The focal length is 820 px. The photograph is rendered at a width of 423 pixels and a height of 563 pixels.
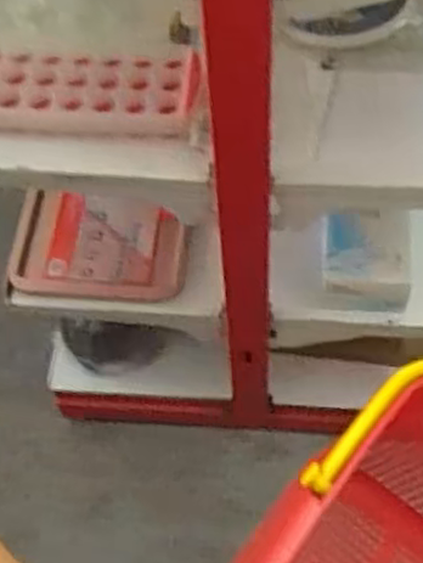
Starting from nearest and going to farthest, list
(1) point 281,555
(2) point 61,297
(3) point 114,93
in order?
(1) point 281,555
(3) point 114,93
(2) point 61,297

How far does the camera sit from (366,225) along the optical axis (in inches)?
43.65

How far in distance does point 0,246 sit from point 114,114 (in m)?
0.993

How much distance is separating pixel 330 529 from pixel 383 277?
45.8 centimetres

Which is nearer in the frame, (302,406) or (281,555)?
(281,555)

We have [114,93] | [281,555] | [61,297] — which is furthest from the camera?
[61,297]

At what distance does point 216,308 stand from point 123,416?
438mm

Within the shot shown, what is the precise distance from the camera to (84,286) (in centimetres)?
120.4

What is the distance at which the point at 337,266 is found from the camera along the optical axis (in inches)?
44.59

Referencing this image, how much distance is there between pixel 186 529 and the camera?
149.6 cm

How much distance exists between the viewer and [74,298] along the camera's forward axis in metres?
1.202

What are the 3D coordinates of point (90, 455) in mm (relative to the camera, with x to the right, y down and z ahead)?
(-227, 327, 1539)

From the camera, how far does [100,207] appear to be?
4.203 feet

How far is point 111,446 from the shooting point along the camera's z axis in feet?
5.039

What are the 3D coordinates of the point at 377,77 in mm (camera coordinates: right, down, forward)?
(205, -252, 1005)

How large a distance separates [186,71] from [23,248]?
1.306 ft

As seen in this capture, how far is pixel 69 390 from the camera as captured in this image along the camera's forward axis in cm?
148.7

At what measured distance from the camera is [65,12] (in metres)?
1.005

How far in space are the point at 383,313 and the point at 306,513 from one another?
65.7 centimetres

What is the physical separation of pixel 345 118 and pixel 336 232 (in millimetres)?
183

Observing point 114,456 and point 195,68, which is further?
point 114,456

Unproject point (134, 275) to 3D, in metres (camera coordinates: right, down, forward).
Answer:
(-0.117, -0.009, 1.248)

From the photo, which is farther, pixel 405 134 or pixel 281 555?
pixel 405 134
